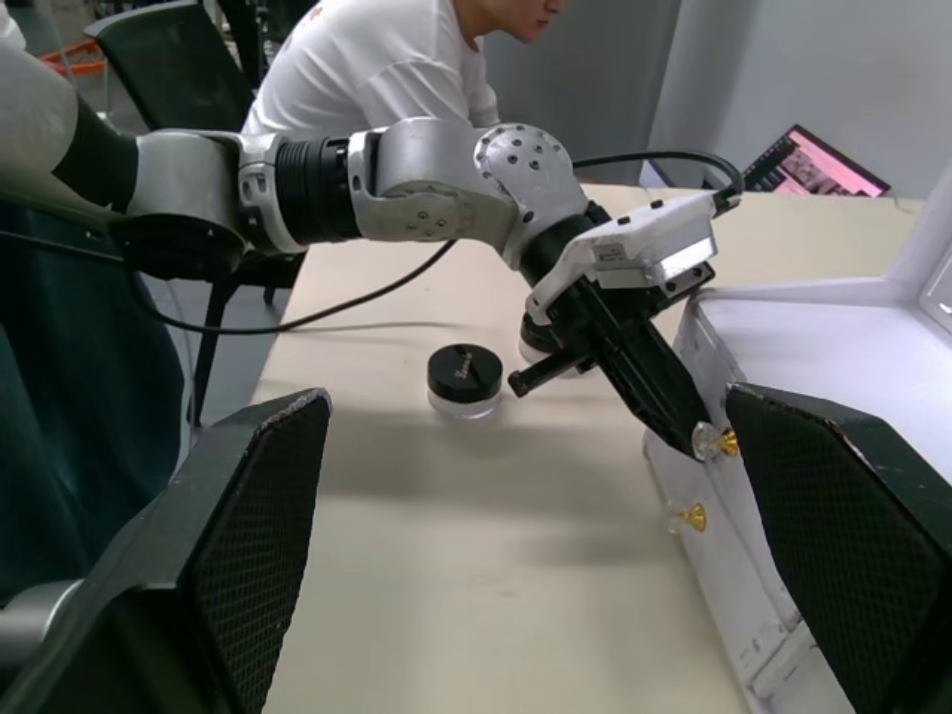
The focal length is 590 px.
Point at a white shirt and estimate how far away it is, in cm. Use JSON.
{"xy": [362, 66], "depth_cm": 89.1}
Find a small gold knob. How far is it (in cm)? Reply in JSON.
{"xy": [695, 516], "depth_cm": 29.4}
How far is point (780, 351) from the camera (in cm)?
27.3
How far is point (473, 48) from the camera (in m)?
1.034
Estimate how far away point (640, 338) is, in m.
0.282
